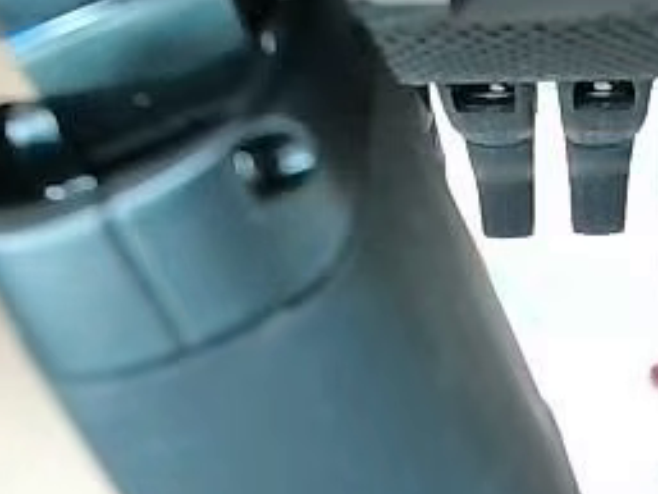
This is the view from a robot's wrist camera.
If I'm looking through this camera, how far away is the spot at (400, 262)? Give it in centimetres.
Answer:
approximately 6.1 centimetres
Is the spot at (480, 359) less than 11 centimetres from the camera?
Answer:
yes
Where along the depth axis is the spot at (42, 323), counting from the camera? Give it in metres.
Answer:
approximately 0.060 metres
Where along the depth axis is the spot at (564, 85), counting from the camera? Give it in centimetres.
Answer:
approximately 12.8 centimetres
